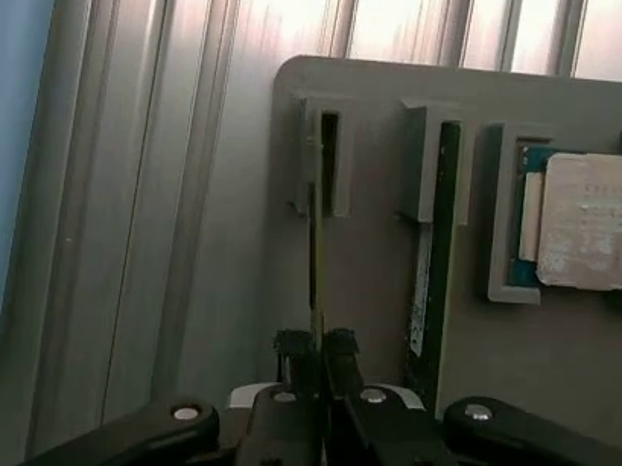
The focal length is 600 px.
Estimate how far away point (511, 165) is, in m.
0.190
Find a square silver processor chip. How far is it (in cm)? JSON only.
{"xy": [598, 223], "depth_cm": 18.9}
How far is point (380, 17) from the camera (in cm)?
20.5
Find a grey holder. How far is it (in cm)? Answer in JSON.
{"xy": [557, 387], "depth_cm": 20.4}
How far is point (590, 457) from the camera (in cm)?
8.5
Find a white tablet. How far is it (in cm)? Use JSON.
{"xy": [25, 82], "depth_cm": 16.9}
